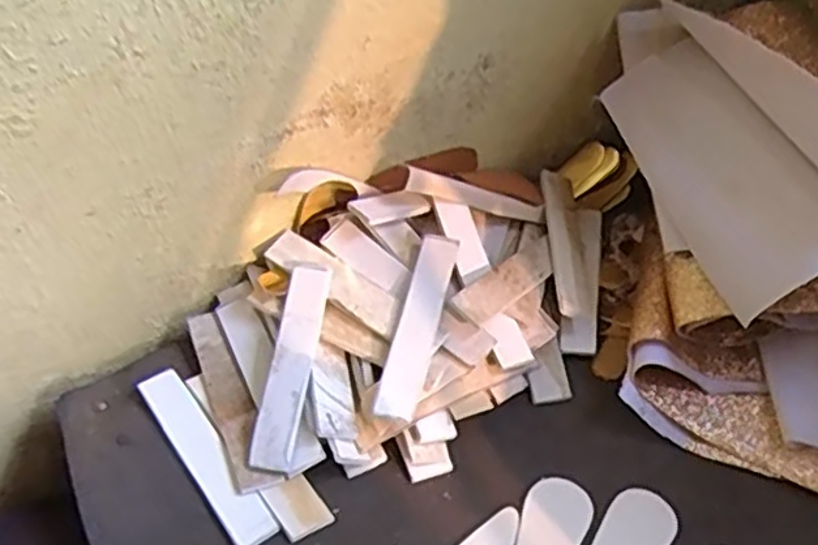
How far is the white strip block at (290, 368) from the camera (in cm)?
39.7
